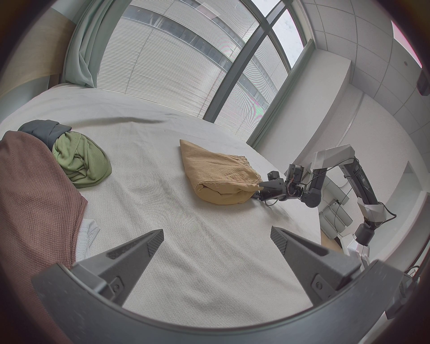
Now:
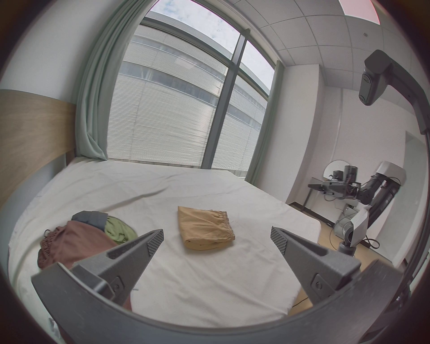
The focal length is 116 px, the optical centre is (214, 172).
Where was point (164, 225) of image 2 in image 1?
[160, 159]
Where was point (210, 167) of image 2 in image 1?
[213, 122]
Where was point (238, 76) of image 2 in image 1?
[267, 37]
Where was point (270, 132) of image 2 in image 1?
[282, 105]
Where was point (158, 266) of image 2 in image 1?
[143, 230]
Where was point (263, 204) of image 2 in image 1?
[270, 171]
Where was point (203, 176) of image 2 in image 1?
[207, 125]
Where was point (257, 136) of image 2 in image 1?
[268, 105]
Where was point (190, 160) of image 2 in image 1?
[193, 108]
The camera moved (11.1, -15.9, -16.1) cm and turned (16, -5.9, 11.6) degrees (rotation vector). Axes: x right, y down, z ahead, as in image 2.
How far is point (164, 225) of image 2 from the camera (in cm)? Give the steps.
In image 1: (160, 159)
Lens distortion: too large to triangulate
Depth ≈ 45.4 cm
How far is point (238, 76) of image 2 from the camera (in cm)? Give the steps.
In image 1: (267, 37)
Lens distortion: too large to triangulate
Depth ≈ 149.8 cm
